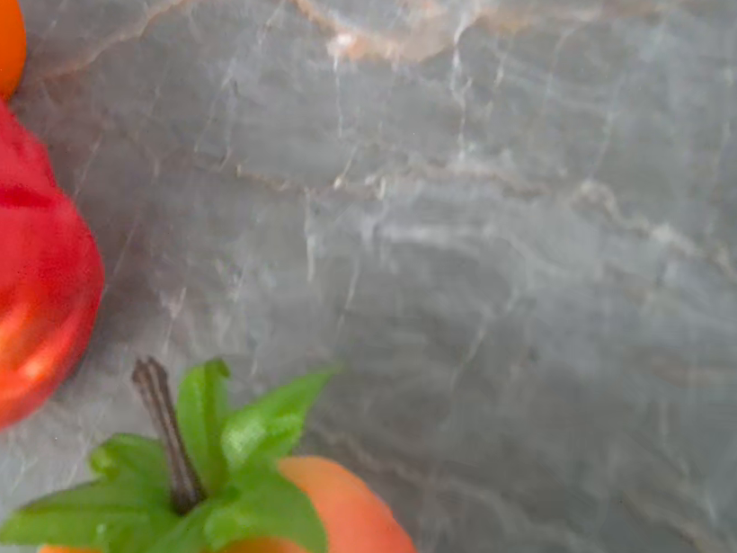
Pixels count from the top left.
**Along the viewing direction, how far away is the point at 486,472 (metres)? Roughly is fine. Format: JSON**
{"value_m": 0.11}

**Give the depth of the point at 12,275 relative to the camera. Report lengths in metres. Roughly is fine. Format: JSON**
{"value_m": 0.08}

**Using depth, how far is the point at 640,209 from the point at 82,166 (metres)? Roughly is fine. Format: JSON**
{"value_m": 0.12}

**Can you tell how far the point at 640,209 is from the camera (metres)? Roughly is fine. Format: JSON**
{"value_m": 0.13}

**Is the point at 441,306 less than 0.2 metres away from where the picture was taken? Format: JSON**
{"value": true}

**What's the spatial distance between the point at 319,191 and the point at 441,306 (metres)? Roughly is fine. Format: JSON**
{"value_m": 0.03}

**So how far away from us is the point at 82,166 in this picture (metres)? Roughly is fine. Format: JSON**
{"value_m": 0.14}

